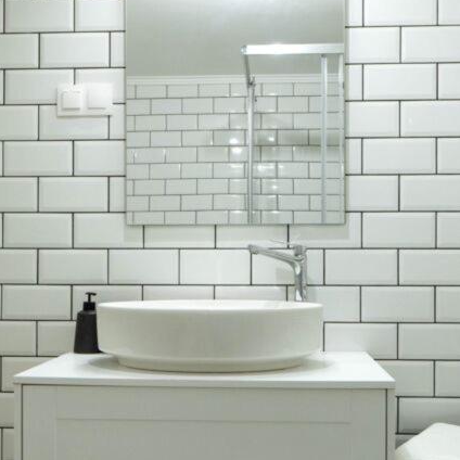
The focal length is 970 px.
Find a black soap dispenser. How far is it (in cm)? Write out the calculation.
Position in the image: (87, 328)
Opposite edges: (85, 354), (89, 292)
Apparent size = sqrt((89 - 85)^2 + (354 - 292)^2) = 62 px
Physical size: about 16.3 cm
Depth = focal length * physical size / apparent size = 970 * 16.3 / 62 = 255.0 cm
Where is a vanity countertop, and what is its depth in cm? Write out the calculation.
Position in the image: (268, 379)
Opposite edges: (14, 379), (388, 375)
Apparent size = sqrt((388 - 14)^2 + (379 - 375)^2) = 374 px
Physical size: about 86.1 cm
Depth = focal length * physical size / apparent size = 970 * 86.1 / 374 = 223.3 cm
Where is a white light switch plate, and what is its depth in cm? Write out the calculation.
Position in the image: (85, 100)
Opposite edges: (58, 102), (112, 98)
Apparent size = sqrt((112 - 58)^2 + (102 - 98)^2) = 54 px
Physical size: about 15.0 cm
Depth = focal length * physical size / apparent size = 970 * 15.0 / 54 = 269.4 cm
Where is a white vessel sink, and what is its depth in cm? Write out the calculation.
Position in the image: (211, 333)
Opposite edges: (98, 333), (319, 335)
Apparent size = sqrt((319 - 98)^2 + (335 - 333)^2) = 221 px
Physical size: about 50.4 cm
Depth = focal length * physical size / apparent size = 970 * 50.4 / 221 = 221.2 cm
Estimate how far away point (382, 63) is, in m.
2.63
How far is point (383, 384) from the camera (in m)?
2.16
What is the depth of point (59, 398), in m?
2.20
